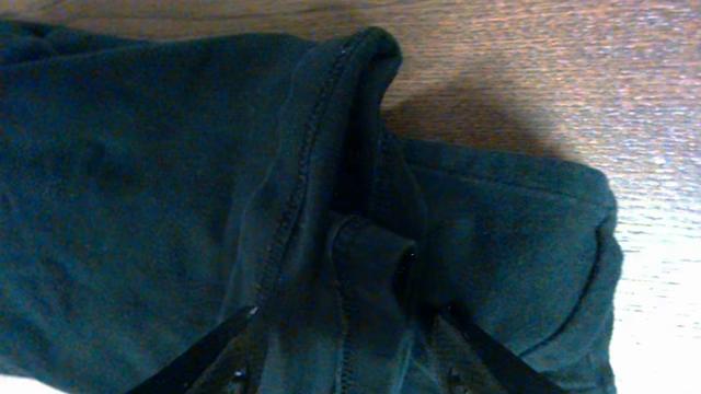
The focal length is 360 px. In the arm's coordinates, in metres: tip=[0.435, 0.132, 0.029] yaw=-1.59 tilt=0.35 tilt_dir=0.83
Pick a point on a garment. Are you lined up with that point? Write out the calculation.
Garment: pixel (217, 195)
Spot straight below the gripper: (346, 326)
Gap right in the picture ≈ -0.041 m
Gap up in the picture ≈ 0.032 m
Picture right, in the arm's axes = (cos(yaw), sin(yaw)) = (cos(-1.59), sin(-1.59)) = (-0.019, -1.000)
Picture up, in the arm's axes = (-sin(yaw), cos(yaw)) = (1.000, -0.019)
Move = gap right × picture right + gap up × picture up = -0.041 × (-0.019, -1.000) + 0.032 × (1.000, -0.019) = (0.033, 0.040) m
New position = tip + move = (0.435, 0.132) + (0.033, 0.040) = (0.468, 0.172) m
Distance to move = √(0.033² + 0.040²) = 0.052 m
Lined up (within 0.02 m)? 0.052 ≥ 0.02, so no
